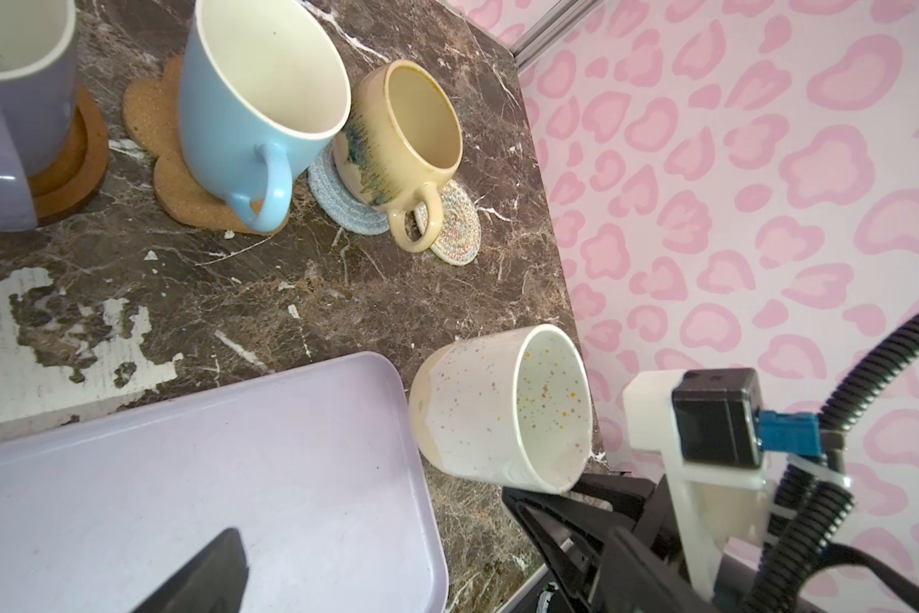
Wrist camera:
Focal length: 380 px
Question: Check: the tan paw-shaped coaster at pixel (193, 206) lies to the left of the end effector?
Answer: yep

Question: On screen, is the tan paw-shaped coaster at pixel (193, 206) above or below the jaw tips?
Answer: In the image, the tan paw-shaped coaster at pixel (193, 206) is above the jaw tips.

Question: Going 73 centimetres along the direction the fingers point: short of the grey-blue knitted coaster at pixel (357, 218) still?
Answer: nope

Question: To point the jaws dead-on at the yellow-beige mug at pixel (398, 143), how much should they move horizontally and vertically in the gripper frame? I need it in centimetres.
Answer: The alignment correction needed for the yellow-beige mug at pixel (398, 143) in gripper coordinates is 1.2 centimetres left and 8.2 centimetres up.

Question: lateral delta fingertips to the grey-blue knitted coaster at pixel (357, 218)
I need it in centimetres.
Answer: 5.3 centimetres left to line up with the grey-blue knitted coaster at pixel (357, 218).

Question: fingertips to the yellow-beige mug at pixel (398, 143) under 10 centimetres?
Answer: nope

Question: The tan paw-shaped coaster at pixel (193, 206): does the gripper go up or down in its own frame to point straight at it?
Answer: In gripper coordinates, the vertical direction toward the tan paw-shaped coaster at pixel (193, 206) is up.

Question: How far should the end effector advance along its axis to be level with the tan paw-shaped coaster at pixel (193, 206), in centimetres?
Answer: Close to 20.5 centimetres.

